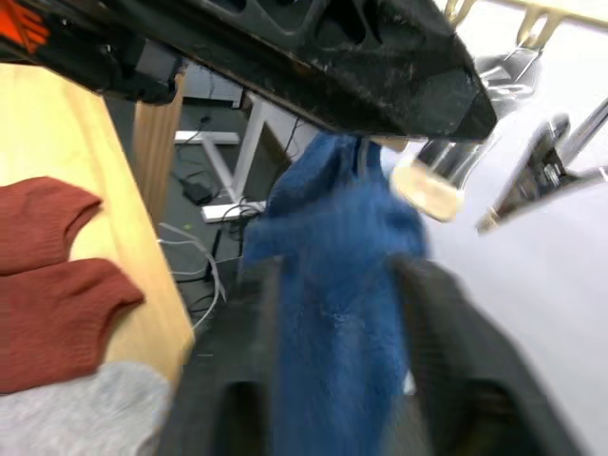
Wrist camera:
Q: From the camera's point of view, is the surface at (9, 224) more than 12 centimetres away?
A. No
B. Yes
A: B
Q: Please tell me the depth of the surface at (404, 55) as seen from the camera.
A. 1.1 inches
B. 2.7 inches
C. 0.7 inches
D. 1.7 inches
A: B
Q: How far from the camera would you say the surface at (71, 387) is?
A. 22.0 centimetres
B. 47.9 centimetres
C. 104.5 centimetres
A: A
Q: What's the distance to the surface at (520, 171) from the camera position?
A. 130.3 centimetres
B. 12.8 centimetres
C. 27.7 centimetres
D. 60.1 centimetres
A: B
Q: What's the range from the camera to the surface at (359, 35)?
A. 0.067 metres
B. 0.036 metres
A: A
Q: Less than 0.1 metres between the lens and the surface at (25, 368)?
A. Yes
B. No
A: B
